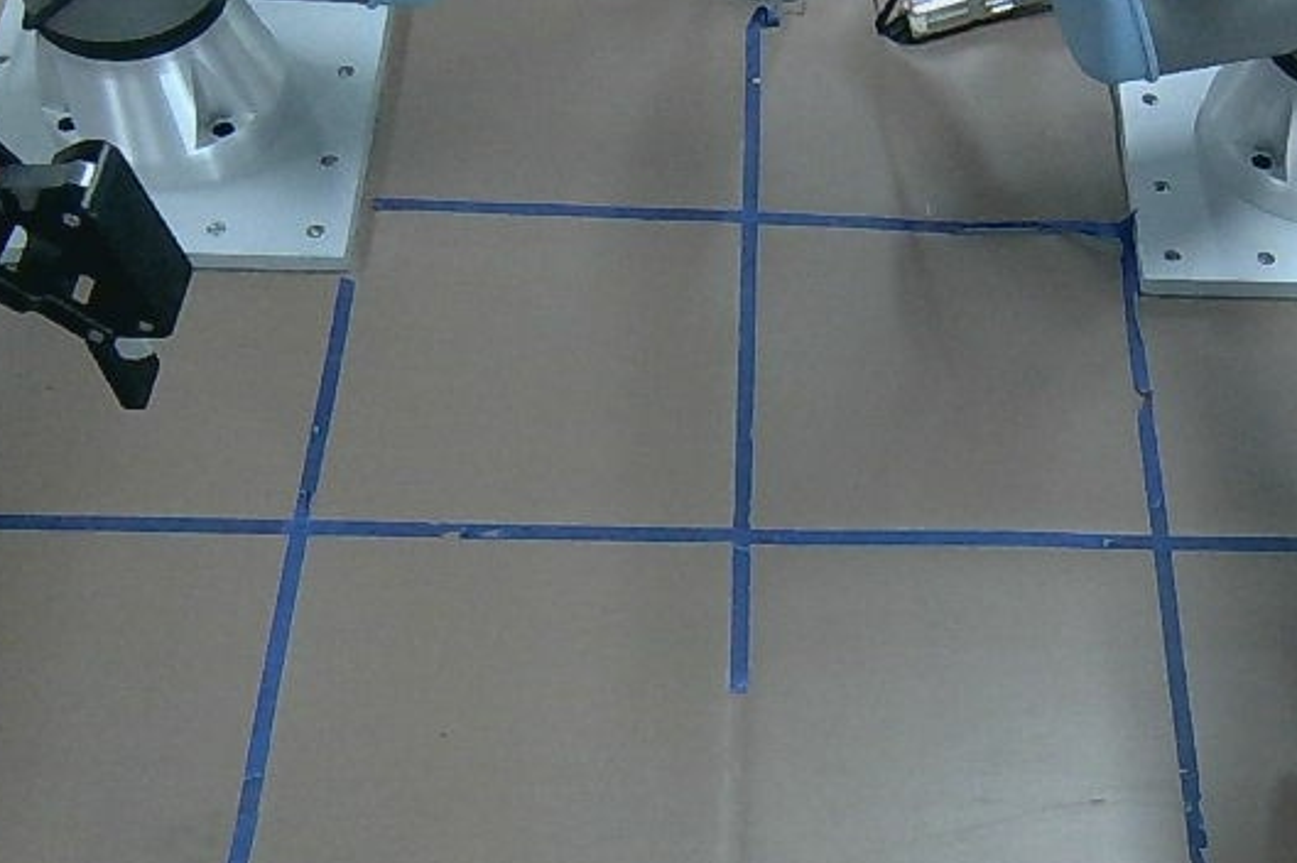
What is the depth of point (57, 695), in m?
0.902
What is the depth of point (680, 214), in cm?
109.1
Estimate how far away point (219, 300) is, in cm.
103.4
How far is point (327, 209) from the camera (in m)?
1.068
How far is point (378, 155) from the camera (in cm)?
109.9
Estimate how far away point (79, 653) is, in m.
0.912
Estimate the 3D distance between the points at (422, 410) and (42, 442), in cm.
21.6
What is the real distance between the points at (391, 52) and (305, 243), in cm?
18.3
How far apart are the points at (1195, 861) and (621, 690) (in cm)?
31.5
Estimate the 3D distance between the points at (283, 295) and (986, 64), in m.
0.489
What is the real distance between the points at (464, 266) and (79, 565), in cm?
29.2
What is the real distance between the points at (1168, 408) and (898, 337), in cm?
17.0
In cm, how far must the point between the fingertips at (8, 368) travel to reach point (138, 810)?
34.0
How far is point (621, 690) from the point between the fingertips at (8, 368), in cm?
38.2
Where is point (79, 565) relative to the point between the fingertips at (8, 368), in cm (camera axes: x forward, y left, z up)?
35.5, 14.0, -4.4
